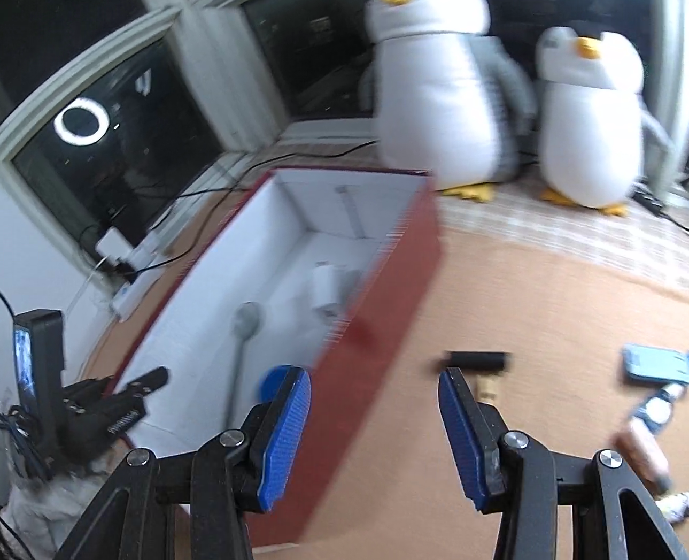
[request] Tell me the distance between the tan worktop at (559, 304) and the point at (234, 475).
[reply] 287 millimeters
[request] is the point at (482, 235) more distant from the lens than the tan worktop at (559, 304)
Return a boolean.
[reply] True
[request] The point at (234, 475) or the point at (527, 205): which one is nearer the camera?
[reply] The point at (234, 475)
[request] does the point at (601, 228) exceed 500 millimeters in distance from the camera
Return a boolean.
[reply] False
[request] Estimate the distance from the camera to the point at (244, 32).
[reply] 468 millimeters
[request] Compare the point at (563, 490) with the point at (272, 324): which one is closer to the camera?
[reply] The point at (563, 490)
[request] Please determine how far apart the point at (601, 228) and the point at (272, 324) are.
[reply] 376 millimeters
